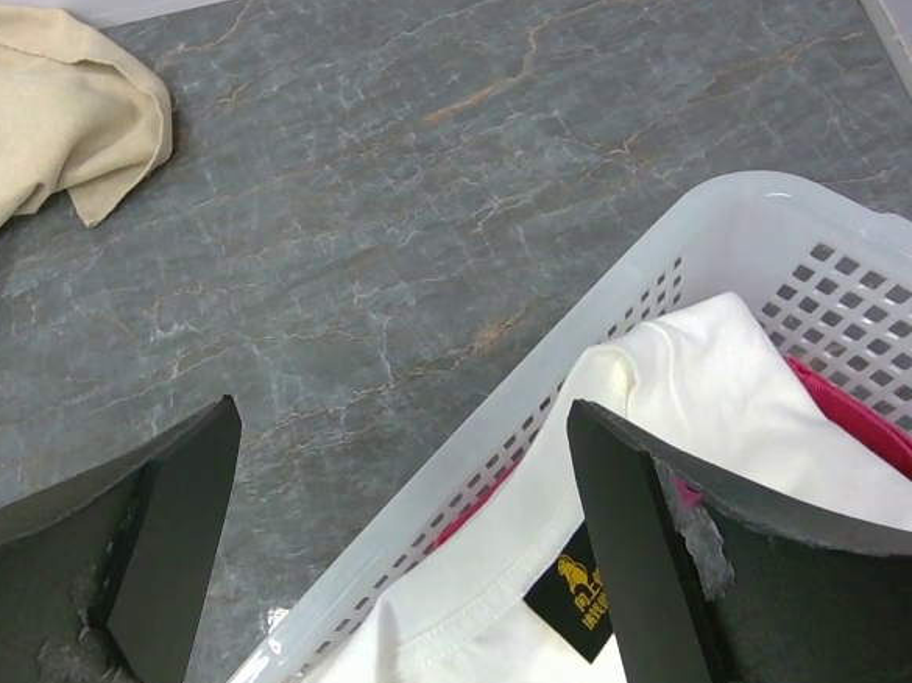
If the hand keeps moving straight where it points, how far until the fingertips are level with the cloth at pixel 33,109, in mm? Return JSON. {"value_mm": 325}
what sideways move puts the gripper in line with the cloth at pixel 33,109, in mm? Return JSON. Use signs: + is right. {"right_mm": -267}
